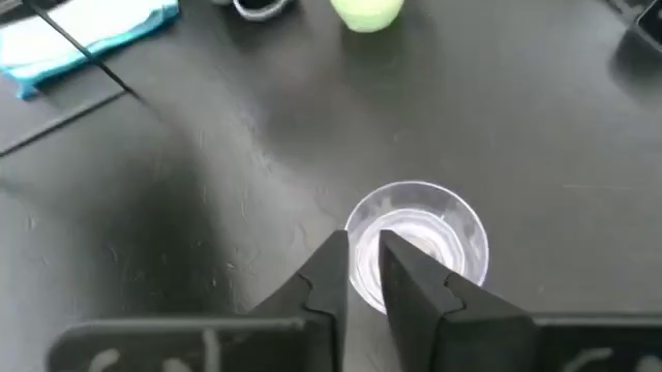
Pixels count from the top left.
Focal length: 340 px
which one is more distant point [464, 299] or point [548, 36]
Point [548, 36]
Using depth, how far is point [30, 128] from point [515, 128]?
49.2 cm
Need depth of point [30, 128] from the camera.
36.6 cm
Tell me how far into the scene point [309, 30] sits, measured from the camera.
34.2 cm
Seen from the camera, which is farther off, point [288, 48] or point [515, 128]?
Point [288, 48]
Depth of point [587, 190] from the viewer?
24.2 cm
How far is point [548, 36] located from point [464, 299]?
32.1 cm
